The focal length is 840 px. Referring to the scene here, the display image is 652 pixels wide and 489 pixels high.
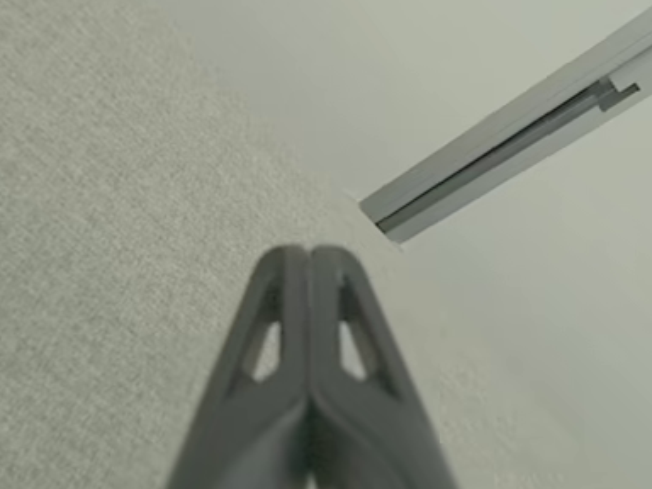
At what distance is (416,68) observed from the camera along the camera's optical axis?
0.72 metres

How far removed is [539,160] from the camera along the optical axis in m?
0.76

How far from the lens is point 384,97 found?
2.418 feet

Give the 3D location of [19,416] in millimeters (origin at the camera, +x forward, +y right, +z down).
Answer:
(205, -75, 42)

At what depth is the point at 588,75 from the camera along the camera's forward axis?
71.1 centimetres

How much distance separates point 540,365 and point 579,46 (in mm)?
352

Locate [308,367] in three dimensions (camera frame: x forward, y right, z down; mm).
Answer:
(82, -2, 12)

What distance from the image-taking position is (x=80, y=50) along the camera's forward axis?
31.6cm

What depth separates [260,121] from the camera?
421mm

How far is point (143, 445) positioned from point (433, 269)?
24.69 inches

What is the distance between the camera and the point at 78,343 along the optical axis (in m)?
0.23

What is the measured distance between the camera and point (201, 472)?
7.1cm

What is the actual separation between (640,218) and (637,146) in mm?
75

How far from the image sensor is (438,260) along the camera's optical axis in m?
0.83

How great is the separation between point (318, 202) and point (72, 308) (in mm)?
195

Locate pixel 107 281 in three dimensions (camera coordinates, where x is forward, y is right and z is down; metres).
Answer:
(0.254, -0.066, 0.011)

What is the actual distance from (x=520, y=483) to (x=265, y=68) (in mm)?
447
